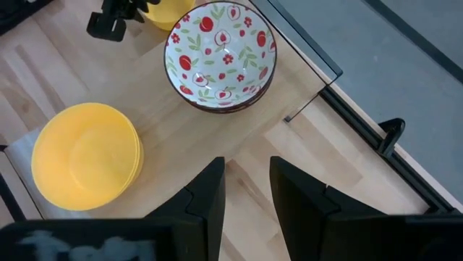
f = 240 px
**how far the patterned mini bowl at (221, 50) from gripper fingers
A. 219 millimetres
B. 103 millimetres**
A

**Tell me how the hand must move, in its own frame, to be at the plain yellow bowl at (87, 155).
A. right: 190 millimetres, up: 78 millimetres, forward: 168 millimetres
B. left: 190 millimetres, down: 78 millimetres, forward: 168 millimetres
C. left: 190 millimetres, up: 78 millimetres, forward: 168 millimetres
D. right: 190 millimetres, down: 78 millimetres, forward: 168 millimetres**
B

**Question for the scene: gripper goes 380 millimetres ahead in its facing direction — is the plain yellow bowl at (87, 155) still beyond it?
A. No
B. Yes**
A

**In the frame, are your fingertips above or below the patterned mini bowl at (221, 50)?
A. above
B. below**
B

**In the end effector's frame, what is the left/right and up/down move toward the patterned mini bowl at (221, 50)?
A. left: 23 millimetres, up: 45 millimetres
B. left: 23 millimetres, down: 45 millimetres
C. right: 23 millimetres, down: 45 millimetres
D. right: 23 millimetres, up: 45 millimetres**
A

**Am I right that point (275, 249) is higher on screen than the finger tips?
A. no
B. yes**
A

